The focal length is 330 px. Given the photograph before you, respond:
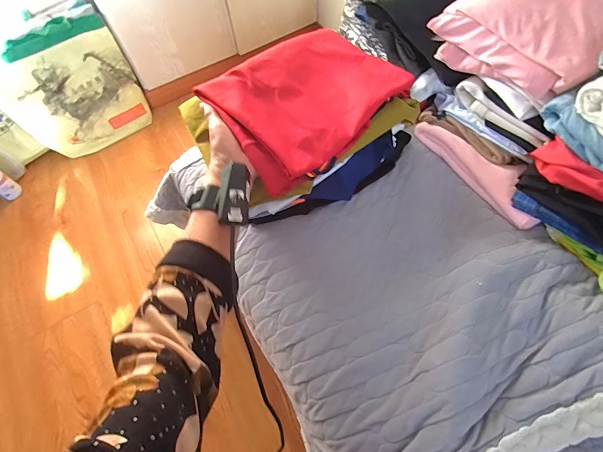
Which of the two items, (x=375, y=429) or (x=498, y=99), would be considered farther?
(x=498, y=99)

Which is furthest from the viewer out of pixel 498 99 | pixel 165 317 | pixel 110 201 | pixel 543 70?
pixel 110 201

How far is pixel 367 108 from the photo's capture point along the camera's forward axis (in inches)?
18.13

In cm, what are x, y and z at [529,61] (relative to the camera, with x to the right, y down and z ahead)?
(30.0, -21.7, 43.1)

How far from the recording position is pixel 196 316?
313 mm

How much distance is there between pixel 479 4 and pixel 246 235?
47.5cm

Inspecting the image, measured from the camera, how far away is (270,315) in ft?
1.51

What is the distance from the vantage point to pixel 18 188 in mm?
1095

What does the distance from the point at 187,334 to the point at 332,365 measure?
19.2 cm

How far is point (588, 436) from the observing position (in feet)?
1.14

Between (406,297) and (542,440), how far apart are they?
198 mm

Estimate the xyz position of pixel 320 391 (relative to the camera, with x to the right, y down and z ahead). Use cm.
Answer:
(2.4, 20.7, 41.0)

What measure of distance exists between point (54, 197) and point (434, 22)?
1195mm

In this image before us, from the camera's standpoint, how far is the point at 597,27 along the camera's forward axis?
405 millimetres

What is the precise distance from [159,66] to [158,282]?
1.08m

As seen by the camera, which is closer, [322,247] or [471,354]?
[471,354]

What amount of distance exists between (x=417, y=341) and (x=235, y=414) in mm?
543

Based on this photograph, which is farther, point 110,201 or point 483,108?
point 110,201

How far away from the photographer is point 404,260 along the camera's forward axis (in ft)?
1.51

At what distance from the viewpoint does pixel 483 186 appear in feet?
1.62

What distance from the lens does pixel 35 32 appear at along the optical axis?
0.88m

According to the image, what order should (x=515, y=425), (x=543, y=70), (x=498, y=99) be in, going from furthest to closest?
(x=498, y=99) > (x=543, y=70) > (x=515, y=425)

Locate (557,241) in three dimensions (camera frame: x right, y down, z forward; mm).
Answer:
(372, 23, 476)
